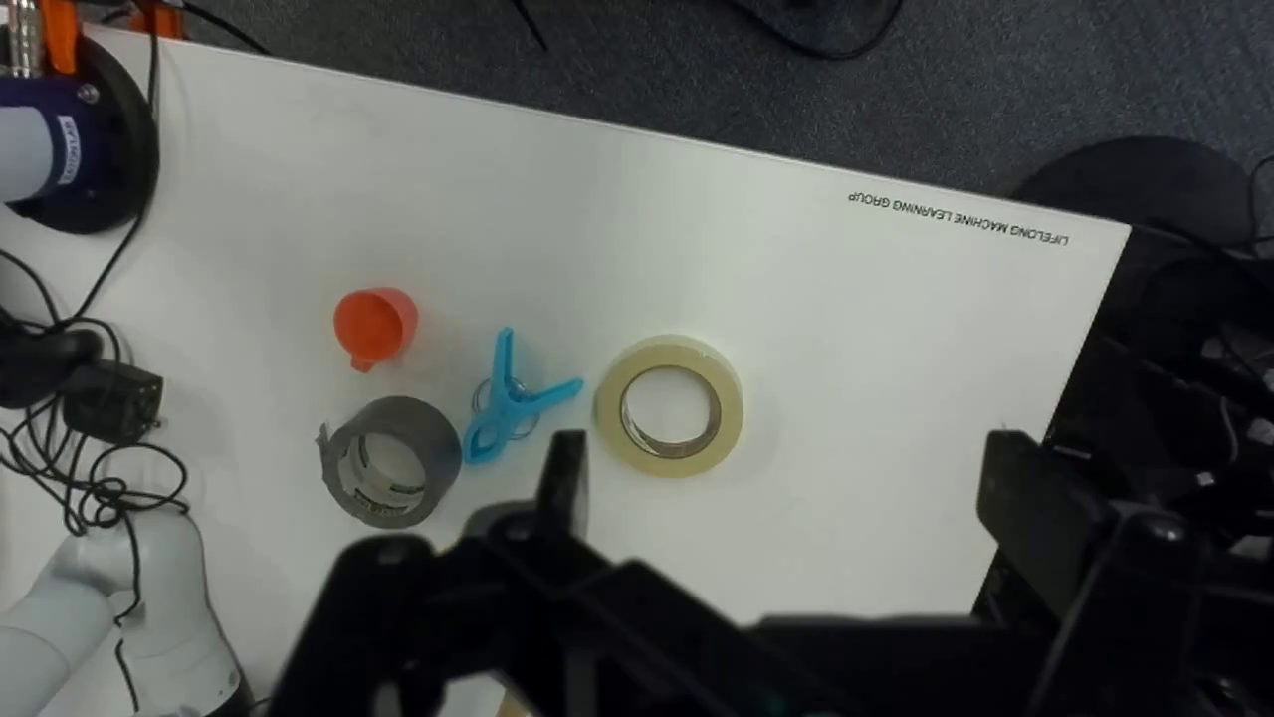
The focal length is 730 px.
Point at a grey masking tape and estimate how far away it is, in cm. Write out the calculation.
Location: (391, 501)
Opposite edges: (331, 492), (456, 433)
Size in pixels = √((456 - 331)² + (492 - 433)²) = 138 px
True size ≈ 11.3 cm
Depth = focal length · true size / size in pixels = 730 · 11.3 / 138 = 59.8 cm
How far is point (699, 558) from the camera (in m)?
0.662
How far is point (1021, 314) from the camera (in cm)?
55.7
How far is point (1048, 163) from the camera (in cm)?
125.3
